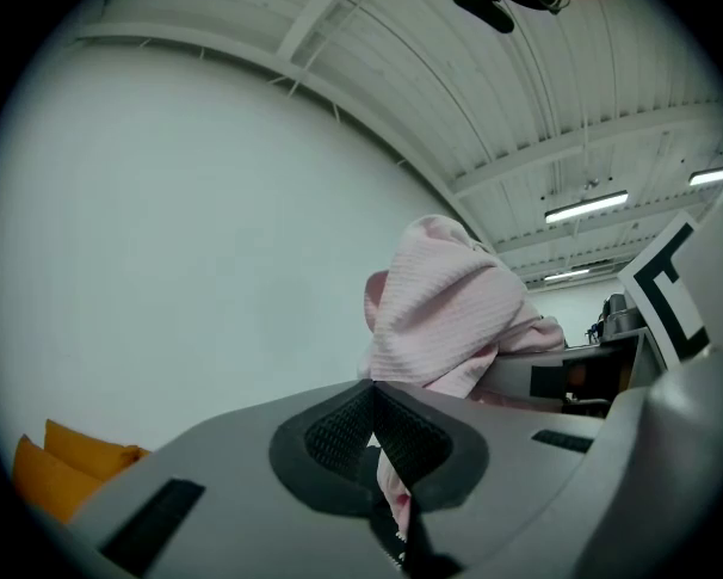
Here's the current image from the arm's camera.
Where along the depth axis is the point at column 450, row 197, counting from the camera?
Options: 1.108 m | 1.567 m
1.567 m
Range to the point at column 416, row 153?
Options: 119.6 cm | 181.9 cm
119.6 cm
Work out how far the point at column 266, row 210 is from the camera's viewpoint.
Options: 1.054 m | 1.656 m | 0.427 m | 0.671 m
0.671 m
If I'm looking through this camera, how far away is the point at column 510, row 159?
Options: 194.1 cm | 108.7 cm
108.7 cm
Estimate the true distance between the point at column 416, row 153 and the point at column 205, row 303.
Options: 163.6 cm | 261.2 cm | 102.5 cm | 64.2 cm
163.6 cm
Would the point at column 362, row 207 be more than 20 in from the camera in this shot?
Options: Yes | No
Yes
